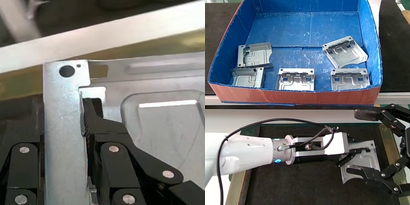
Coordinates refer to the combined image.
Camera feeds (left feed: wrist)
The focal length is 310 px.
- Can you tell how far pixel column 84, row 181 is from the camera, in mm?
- about 140 millimetres
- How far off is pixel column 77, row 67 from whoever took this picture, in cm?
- about 17.5 centimetres
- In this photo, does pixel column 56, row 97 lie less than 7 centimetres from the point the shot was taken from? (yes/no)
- no
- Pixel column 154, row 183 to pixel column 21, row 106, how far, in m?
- about 0.242 metres
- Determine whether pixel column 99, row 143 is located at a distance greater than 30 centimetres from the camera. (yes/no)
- no
